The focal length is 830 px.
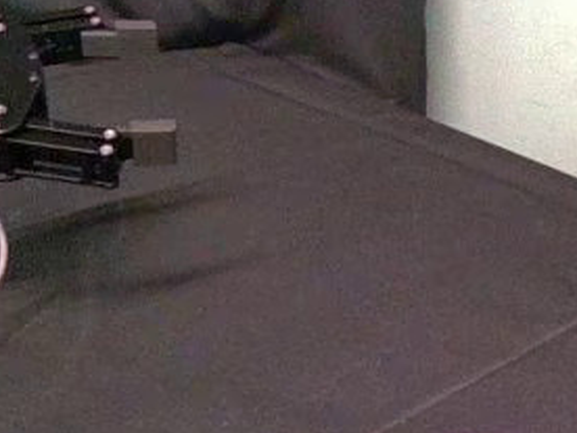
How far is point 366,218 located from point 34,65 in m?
0.198

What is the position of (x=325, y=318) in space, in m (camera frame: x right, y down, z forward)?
(0.018, 0.049, 0.390)

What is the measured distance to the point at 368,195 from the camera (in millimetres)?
514

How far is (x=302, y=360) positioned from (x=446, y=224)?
150mm

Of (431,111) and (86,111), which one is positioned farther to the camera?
(431,111)

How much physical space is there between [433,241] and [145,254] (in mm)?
157

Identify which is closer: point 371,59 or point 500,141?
point 371,59

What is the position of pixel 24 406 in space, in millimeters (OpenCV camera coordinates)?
(-106, 78, 351)

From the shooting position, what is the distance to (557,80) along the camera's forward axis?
0.872 metres

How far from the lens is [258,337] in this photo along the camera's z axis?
0.382m

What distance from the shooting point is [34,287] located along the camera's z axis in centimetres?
44.0

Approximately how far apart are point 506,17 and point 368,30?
19.6 centimetres

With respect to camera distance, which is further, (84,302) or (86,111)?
(86,111)

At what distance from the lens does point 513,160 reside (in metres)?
0.549

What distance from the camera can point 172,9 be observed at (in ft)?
2.697

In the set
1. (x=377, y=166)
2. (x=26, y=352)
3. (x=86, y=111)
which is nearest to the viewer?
(x=26, y=352)

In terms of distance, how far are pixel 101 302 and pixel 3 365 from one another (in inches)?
2.29

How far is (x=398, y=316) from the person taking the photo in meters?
0.386

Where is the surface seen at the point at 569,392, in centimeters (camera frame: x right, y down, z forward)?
(11.5, 7.2, 32.2)

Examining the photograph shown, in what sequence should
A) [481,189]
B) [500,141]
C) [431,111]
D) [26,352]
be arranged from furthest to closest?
[431,111]
[500,141]
[481,189]
[26,352]

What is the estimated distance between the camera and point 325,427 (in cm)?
31.9

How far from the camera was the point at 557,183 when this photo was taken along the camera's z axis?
508 millimetres

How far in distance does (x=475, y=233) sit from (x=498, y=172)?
89mm
